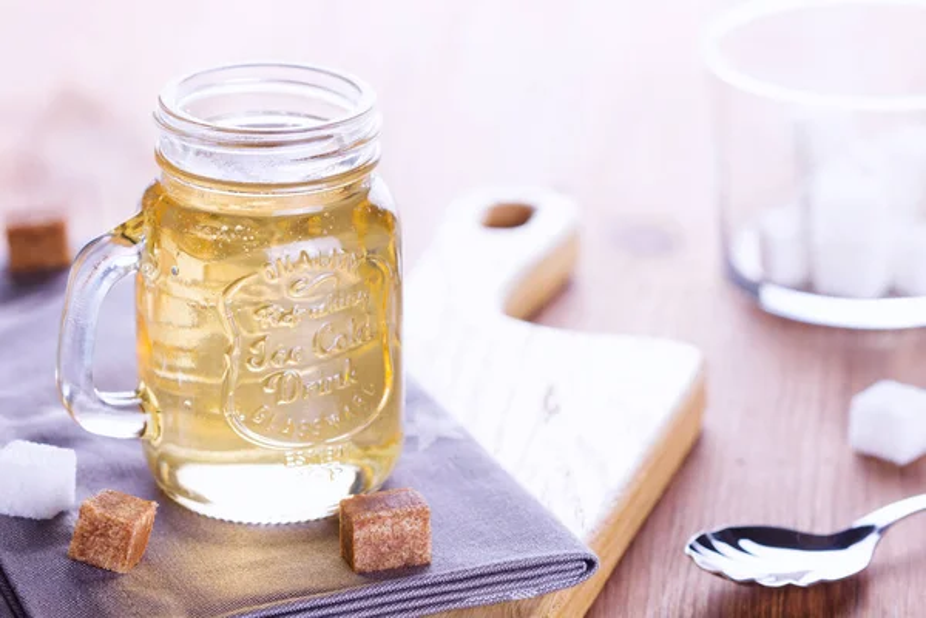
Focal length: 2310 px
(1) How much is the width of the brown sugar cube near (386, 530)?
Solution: About 2.1 cm.
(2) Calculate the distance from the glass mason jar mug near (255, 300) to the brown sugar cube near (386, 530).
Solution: About 7.2 cm.
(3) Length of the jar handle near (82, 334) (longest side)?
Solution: About 5.5 cm.
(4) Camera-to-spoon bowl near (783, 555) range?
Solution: About 67.3 cm.
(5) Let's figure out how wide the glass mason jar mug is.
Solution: About 9.2 cm.
